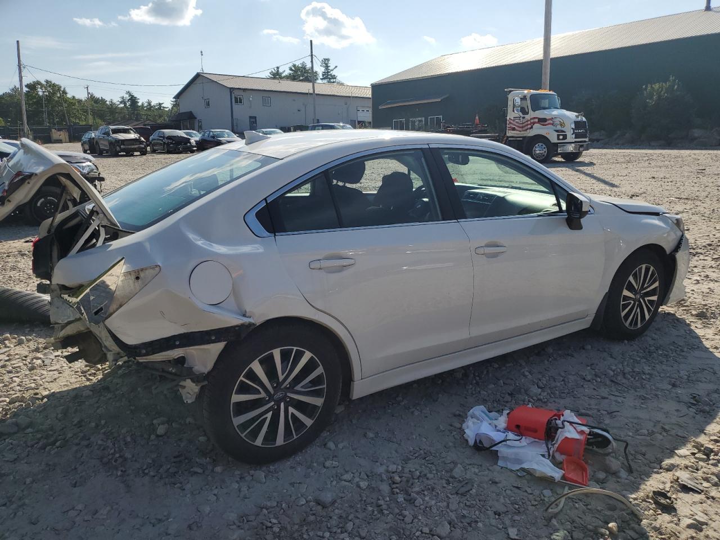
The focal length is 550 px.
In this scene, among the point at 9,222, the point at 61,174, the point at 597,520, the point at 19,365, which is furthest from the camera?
the point at 9,222

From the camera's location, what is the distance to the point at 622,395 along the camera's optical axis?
3.67 metres

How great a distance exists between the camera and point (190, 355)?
2623 mm

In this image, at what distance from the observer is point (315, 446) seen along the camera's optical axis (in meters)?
3.13

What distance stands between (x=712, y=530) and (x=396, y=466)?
1.47m

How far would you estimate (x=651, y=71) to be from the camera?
33.7m

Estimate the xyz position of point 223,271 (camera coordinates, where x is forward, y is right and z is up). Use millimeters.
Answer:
(2629, -647, -9)

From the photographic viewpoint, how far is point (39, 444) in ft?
10.3

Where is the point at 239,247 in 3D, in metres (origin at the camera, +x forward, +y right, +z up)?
(2.72, -0.59, 0.11)

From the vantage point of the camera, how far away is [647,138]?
1218 inches

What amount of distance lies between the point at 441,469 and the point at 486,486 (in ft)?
0.82

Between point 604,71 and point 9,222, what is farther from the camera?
point 604,71

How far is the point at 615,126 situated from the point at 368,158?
114ft

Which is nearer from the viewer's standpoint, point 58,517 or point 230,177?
point 58,517

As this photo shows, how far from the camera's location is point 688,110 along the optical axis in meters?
30.1

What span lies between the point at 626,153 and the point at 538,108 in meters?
5.80

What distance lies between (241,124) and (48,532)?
179 ft

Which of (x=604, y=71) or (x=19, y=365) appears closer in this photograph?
(x=19, y=365)

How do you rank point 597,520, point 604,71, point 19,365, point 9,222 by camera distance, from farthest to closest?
1. point 604,71
2. point 9,222
3. point 19,365
4. point 597,520

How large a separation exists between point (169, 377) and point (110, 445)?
2.52 ft

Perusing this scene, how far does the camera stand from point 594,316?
4160 millimetres

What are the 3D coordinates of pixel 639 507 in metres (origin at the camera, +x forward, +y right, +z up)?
(2.61, 1.32, -1.12)

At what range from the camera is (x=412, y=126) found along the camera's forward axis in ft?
153
